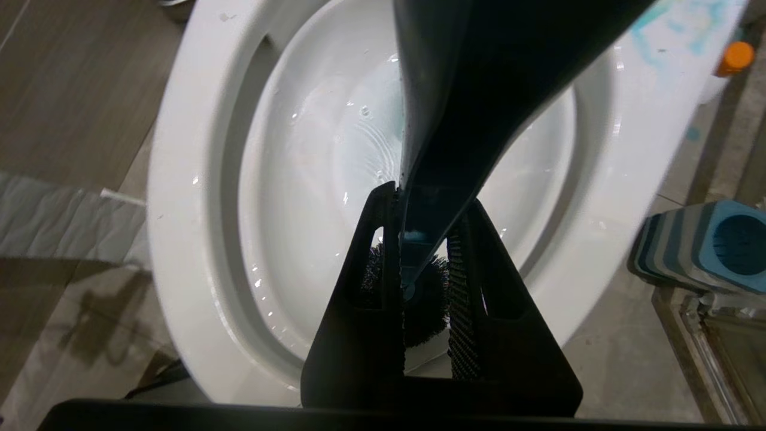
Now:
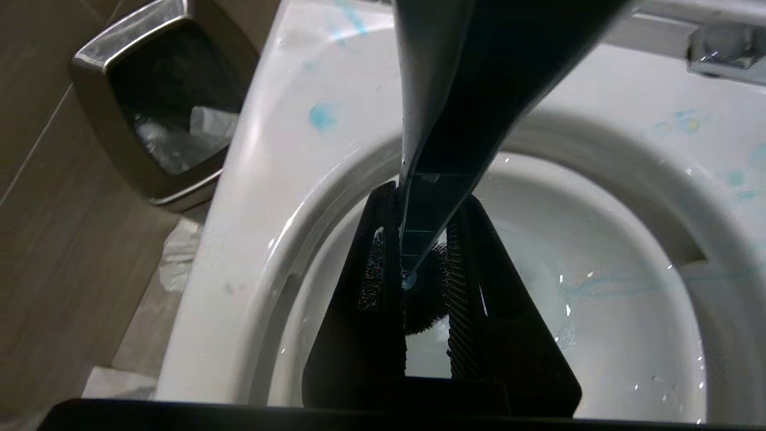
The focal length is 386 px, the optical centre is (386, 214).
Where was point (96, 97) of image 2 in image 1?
out of view
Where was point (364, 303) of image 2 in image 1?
on the gripper
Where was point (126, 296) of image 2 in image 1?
[131, 132]
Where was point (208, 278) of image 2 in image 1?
[208, 11]
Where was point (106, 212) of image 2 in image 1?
[115, 43]
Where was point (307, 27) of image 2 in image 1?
out of view
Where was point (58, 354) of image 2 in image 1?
[74, 166]
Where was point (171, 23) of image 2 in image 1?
out of view
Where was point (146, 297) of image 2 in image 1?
[149, 139]
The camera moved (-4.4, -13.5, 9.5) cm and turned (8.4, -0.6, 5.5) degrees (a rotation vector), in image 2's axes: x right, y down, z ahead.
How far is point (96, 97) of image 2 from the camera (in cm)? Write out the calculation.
Match in image 1: out of view, so can't triangulate
Depth: about 40.3 cm
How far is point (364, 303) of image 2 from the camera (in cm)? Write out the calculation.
Match in image 1: it moves with the camera, so can't triangulate
Depth: about 8.9 cm
